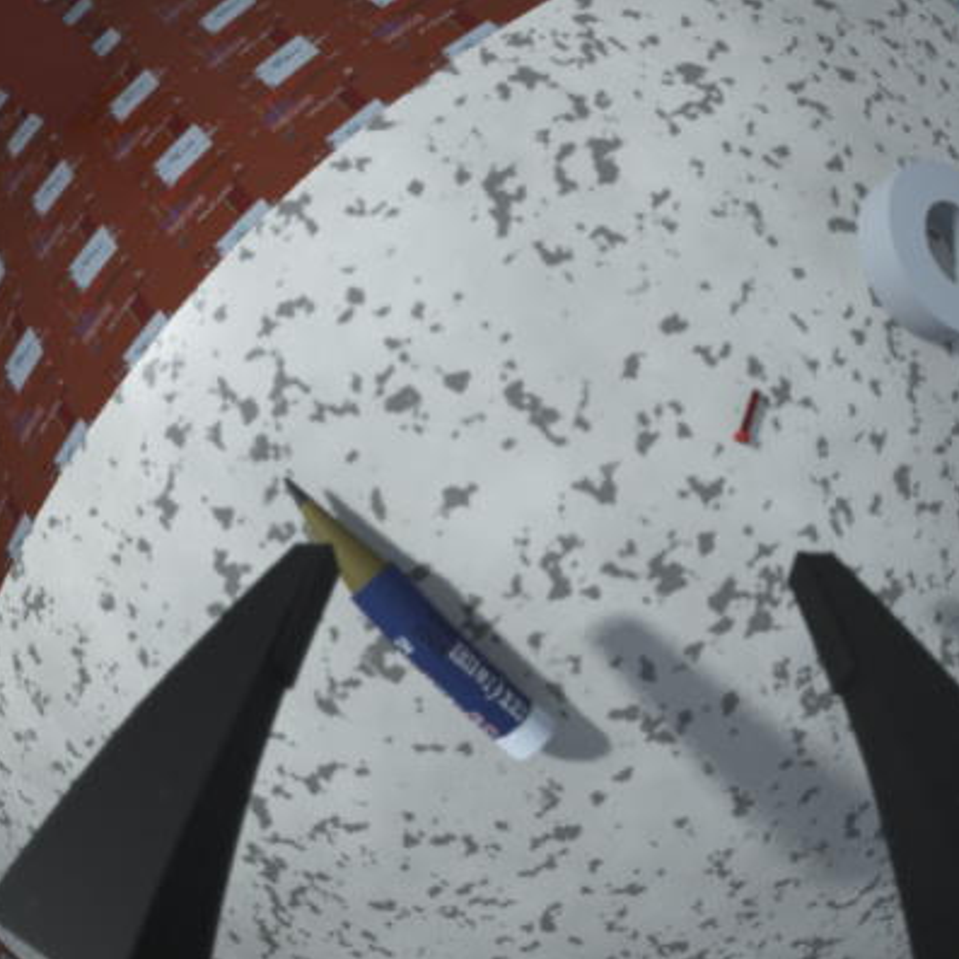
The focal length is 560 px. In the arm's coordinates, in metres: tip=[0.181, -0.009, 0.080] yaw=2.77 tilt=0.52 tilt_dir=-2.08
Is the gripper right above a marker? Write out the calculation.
Marker: pixel (428, 638)
Where the gripper would land: (547, 527)
Error right in the image ≈ -0.033 m
Error up in the image ≈ -0.028 m
Image right, in the arm's axes = (cos(yaw), sin(yaw)) = (cos(2.77), sin(2.77)) = (-0.932, 0.363)
Image up, in the arm's axes = (-sin(yaw), cos(yaw)) = (-0.363, -0.932)
Move = error right × image right + error up × image up = -0.033 × (-0.932, 0.363) + (-0.028) × (-0.363, -0.932) = (0.041, 0.014) m
Goal = tip + move = (0.181, -0.009) + (0.041, 0.014) = (0.222, 0.005) m
Distance to move = √(0.041² + 0.014²) = 0.043 m
Lined up (within 0.02 m)? 0.043 ≥ 0.02, so no
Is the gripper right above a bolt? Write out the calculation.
Bolt: pixel (747, 419)
Where the gripper would land: (547, 527)
Error right in the image ≈ 0.058 m
Error up in the image ≈ 0.032 m
Image right, in the arm's axes = (cos(yaw), sin(yaw)) = (cos(2.77), sin(2.77)) = (-0.932, 0.363)
Image up, in the arm's axes = (-sin(yaw), cos(yaw)) = (-0.363, -0.932)
Move = error right × image right + error up × image up = 0.058 × (-0.932, 0.363) + 0.032 × (-0.363, -0.932) = (-0.066, -0.009) m
Goal = tip + move = (0.181, -0.009) + (-0.066, -0.009) = (0.115, -0.018) m
Distance to move = √((-0.066)² + (-0.009)²) = 0.067 m
Lined up (within 0.02 m)? 0.067 ≥ 0.02, so no
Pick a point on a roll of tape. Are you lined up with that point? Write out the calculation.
Roll of tape: pixel (909, 259)
Where the gripper would land: (547, 527)
Error right in the image ≈ 0.112 m
Error up in the image ≈ 0.085 m
Image right, in the arm's axes = (cos(yaw), sin(yaw)) = (cos(2.77), sin(2.77)) = (-0.932, 0.363)
Image up, in the arm's axes = (-sin(yaw), cos(yaw)) = (-0.363, -0.932)
Move = error right × image right + error up × image up = 0.112 × (-0.932, 0.363) + 0.085 × (-0.363, -0.932) = (-0.135, -0.039) m
Goal = tip + move = (0.181, -0.009) + (-0.135, -0.039) = (0.046, -0.048) m
Distance to move = √((-0.135)² + (-0.039)²) = 0.141 m
Lined up (within 0.02 m)? 0.141 ≥ 0.02, so no
